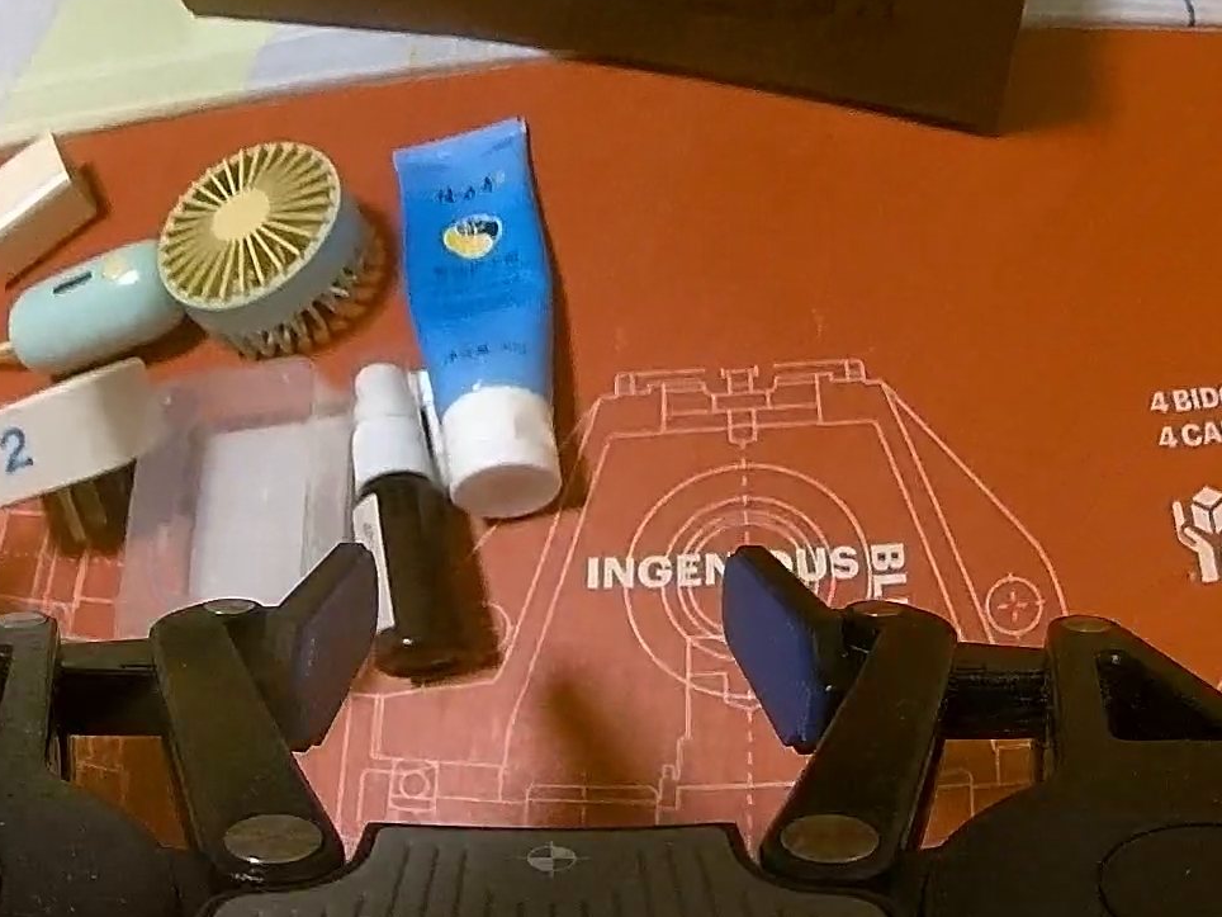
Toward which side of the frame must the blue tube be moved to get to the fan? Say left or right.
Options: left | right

left

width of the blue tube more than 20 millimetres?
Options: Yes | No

Yes

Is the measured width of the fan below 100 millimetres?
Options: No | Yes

Yes

